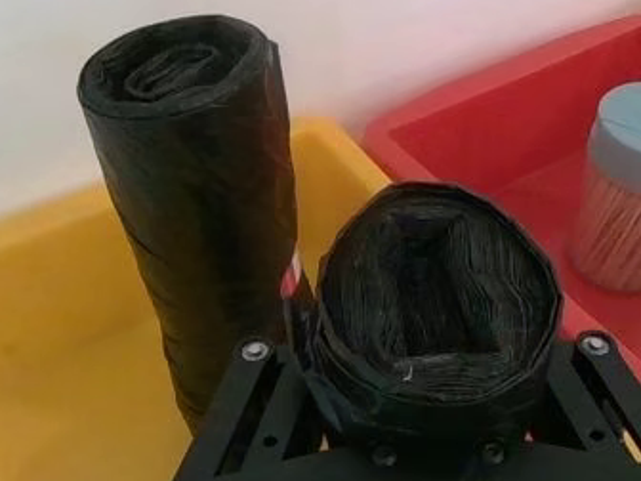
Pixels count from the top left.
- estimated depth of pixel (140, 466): 281 mm
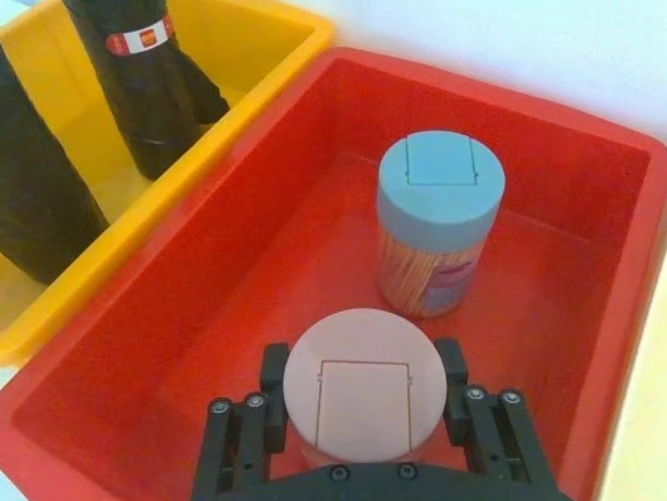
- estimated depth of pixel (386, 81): 262 mm
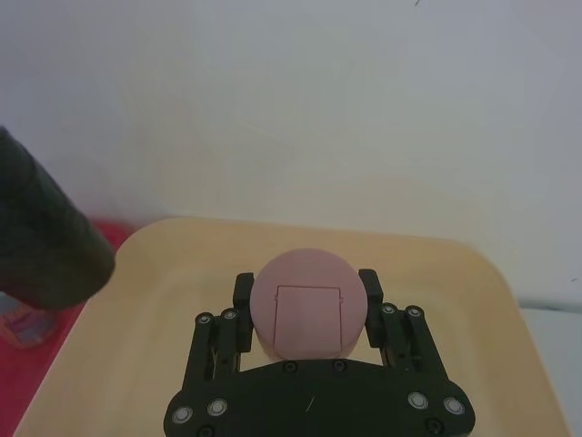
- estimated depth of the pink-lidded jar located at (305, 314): 149 mm
